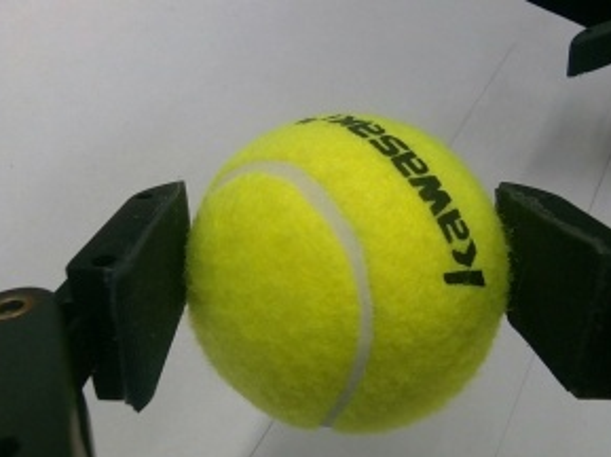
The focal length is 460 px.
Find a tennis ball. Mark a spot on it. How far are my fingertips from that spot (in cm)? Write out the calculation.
Where the fingertips would meet: at (331, 234), depth ≈ 10.8 cm
Tennis ball: at (345, 248), depth ≈ 6.3 cm
Ahead = object depth - fingertip depth = 6.3 - 10.8 = -4.5 cm
Right of the fingertips ≈ 0.0 cm
Down from the fingertips ≈ 0.4 cm
Distance = sqrt(ahead^2 + right^2 + down^2) = sqrt((-4.5)^2 + 0.0^2 + 0.4^2) = 4.5 cm
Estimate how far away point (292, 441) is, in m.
0.196
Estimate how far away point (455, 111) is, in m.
0.309
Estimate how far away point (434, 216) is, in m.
0.065
